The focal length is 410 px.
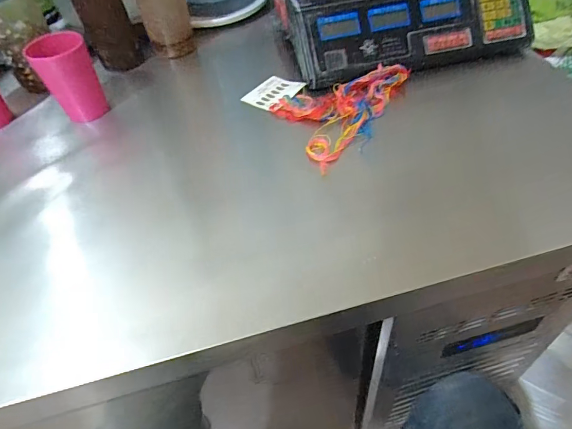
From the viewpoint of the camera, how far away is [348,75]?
556 mm

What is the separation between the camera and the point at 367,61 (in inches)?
21.93

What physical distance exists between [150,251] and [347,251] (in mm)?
463

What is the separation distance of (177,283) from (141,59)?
0.545 meters

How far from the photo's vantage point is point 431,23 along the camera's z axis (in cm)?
55.6

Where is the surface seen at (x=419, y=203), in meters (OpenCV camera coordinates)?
(0.278, -0.022, 0.833)

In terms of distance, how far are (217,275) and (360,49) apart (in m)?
0.673

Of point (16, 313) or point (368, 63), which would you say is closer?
point (368, 63)

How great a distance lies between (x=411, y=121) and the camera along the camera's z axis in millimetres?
796

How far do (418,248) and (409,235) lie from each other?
0.033m

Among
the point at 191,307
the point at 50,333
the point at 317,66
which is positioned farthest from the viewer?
the point at 191,307

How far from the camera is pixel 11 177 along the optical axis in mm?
736

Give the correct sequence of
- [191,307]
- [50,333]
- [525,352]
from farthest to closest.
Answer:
[191,307]
[50,333]
[525,352]

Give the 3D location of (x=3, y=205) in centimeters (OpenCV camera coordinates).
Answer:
(-50.7, -1.6, 76.0)

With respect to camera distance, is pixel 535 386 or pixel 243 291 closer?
pixel 535 386

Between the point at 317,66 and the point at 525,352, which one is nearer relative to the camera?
the point at 317,66

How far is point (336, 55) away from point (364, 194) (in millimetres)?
401

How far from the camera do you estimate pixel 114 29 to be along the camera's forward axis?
24.96 inches

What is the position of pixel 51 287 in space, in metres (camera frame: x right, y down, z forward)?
(-0.481, 0.151, 0.866)

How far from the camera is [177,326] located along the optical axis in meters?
1.023

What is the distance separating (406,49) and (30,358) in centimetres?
90.4

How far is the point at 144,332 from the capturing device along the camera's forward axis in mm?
1005

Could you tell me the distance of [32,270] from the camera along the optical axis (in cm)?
83.1
